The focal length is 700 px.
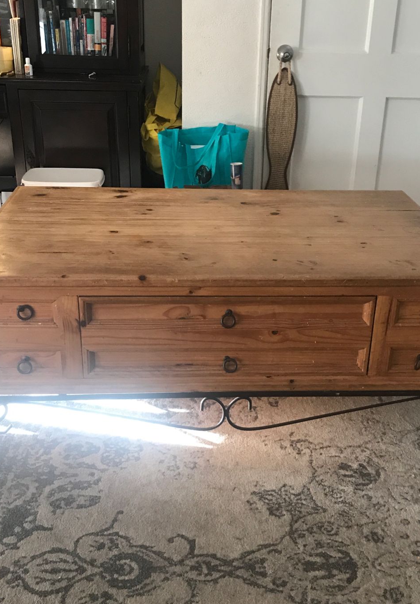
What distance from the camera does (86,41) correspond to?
10.6 ft

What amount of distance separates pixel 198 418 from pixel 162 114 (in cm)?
171

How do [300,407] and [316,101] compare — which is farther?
[316,101]

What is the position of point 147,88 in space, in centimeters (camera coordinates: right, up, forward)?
(-32, 109, 361)

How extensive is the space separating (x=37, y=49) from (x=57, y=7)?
21 centimetres

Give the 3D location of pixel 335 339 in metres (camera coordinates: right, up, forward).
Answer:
(0.31, -0.09, 1.69)

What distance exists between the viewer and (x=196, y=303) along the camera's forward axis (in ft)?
5.31

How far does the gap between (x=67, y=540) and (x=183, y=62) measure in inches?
77.8

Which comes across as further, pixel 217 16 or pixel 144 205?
pixel 217 16

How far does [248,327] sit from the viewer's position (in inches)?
65.2

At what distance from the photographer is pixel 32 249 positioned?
1.71 m

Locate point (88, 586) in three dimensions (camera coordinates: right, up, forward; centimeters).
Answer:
(-25, -59, 143)

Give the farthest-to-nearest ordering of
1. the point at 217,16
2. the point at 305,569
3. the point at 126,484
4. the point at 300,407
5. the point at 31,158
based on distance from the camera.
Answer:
the point at 31,158
the point at 217,16
the point at 300,407
the point at 126,484
the point at 305,569

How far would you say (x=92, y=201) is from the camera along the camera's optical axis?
6.84 feet

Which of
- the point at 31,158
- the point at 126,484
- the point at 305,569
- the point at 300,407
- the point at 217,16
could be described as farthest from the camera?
the point at 31,158

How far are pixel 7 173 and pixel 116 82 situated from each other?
2.51 feet

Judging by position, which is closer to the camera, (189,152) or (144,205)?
(144,205)

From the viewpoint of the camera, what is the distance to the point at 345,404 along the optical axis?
6.99 ft

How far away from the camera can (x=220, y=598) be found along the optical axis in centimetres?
141

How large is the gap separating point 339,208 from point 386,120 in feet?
3.40

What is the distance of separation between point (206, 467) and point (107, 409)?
1.35 ft

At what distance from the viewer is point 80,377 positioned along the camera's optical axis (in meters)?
1.68

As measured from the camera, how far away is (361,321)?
1.67 meters
